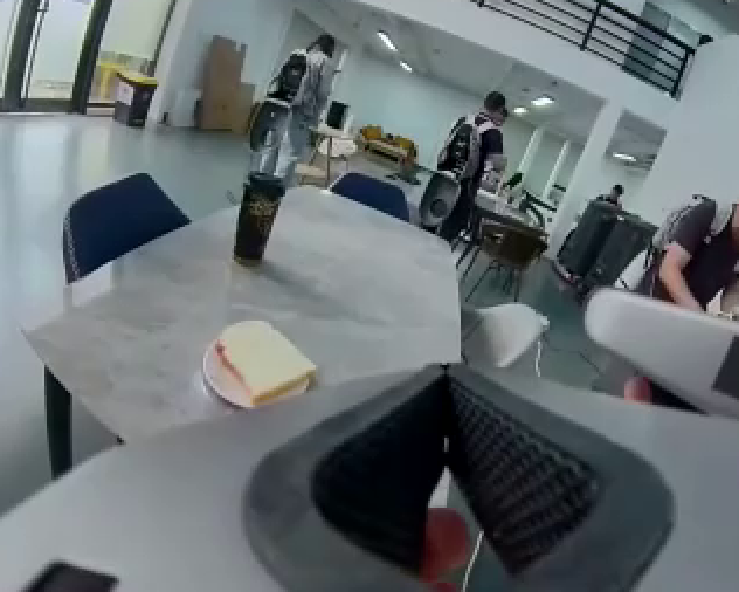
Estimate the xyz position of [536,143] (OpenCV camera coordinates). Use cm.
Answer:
(289.2, -256.0, 527.1)

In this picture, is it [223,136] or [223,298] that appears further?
[223,136]

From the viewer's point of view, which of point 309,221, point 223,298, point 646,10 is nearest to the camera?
point 223,298

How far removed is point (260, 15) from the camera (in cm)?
382.1

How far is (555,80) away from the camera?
11.170 feet

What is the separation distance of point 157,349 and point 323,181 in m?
2.879

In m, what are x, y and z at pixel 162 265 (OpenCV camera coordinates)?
(-0.391, -0.040, 0.651)

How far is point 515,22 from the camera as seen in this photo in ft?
9.951

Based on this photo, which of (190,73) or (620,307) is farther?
(190,73)

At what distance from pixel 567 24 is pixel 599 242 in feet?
8.823

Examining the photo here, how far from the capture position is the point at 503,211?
2665mm

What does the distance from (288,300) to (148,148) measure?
128.53 inches

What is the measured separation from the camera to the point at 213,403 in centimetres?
46.9

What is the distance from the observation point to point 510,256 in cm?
235.9

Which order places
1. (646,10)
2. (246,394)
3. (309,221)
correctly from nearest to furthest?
(246,394) < (309,221) < (646,10)

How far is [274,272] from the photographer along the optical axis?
30.35 inches

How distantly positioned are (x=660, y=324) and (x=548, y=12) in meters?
4.741

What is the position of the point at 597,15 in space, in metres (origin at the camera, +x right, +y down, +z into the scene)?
(2.658, -3.222, 2.722)

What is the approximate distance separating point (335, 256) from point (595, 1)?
4.615 meters

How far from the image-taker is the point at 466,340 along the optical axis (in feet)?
3.487

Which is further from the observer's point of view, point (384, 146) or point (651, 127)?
point (384, 146)

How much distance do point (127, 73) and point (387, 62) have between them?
4.124 meters

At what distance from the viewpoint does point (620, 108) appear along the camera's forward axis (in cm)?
315.3
